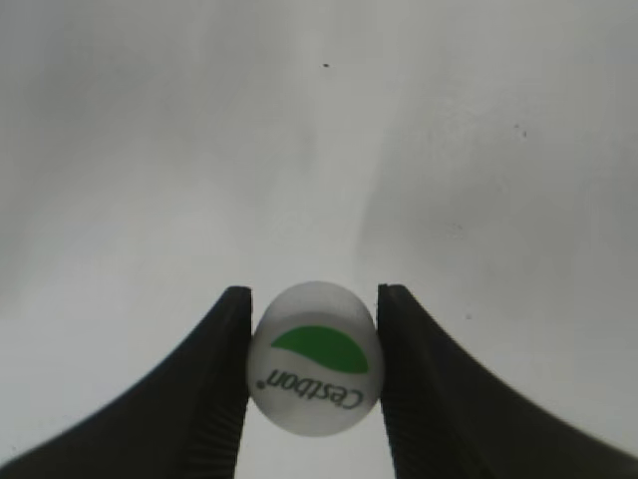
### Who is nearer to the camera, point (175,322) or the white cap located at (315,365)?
the white cap located at (315,365)

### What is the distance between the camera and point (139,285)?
17.9 cm

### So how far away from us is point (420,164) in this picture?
17.7 cm

